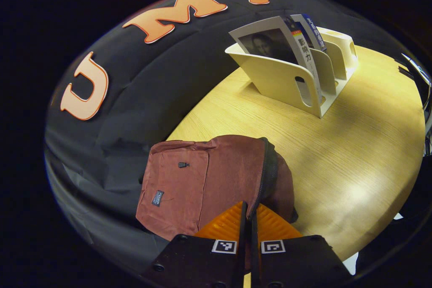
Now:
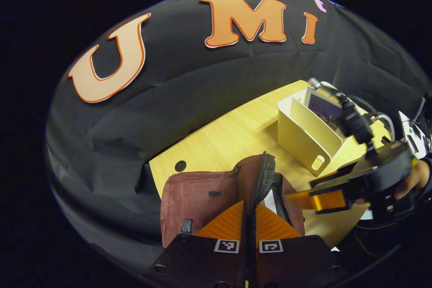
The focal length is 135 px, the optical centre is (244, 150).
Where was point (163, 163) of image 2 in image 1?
hidden
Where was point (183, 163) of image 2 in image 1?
hidden
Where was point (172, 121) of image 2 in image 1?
[156, 110]
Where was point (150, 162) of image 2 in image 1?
hidden
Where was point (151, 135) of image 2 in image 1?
[143, 128]
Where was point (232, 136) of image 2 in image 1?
[215, 105]
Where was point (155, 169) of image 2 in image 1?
hidden
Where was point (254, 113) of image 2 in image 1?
[236, 77]
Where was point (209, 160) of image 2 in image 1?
[196, 134]
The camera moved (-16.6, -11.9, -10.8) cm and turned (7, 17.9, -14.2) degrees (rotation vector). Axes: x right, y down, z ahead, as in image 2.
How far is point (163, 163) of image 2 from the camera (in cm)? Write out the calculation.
Match in image 1: hidden, so can't triangulate
Estimated depth ≈ 52.7 cm
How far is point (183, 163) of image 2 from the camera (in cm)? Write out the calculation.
Match in image 1: hidden, so can't triangulate
Estimated depth ≈ 52.2 cm
